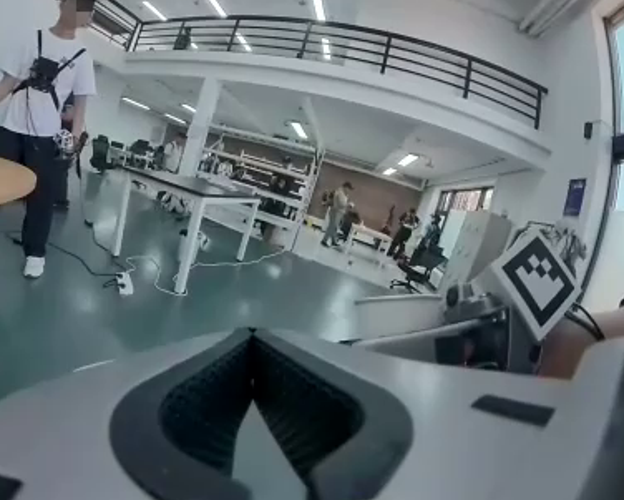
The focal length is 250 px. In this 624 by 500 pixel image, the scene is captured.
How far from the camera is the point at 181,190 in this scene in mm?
1346

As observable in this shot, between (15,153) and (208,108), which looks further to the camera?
(208,108)

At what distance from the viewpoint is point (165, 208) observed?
317.2 centimetres

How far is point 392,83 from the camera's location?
291.5 cm

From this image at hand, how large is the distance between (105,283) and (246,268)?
1.365 m

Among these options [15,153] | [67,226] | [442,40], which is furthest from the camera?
[442,40]

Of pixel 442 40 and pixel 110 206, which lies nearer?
pixel 110 206

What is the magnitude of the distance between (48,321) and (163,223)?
2128 millimetres

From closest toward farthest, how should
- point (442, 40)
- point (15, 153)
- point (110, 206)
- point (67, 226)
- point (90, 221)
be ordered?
1. point (15, 153)
2. point (67, 226)
3. point (90, 221)
4. point (110, 206)
5. point (442, 40)

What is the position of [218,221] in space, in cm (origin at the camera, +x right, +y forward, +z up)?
(-141.0, 359.5, 41.5)

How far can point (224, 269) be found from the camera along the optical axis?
2199mm

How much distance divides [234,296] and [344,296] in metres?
1.288

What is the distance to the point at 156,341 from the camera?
3.542 ft

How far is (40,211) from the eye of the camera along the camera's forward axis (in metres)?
0.887

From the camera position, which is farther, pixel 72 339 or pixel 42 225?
pixel 42 225

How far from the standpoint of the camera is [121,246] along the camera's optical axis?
5.700ft

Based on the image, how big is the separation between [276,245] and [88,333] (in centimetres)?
290.7

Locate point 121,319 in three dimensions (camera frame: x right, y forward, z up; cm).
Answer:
(-96.8, 106.8, -40.6)

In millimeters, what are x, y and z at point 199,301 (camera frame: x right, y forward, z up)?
(-737, 1574, -366)

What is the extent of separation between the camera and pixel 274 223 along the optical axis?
11.939ft

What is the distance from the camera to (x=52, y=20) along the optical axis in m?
1.033

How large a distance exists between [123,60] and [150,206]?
126.61 inches

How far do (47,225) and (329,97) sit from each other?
11.263 feet
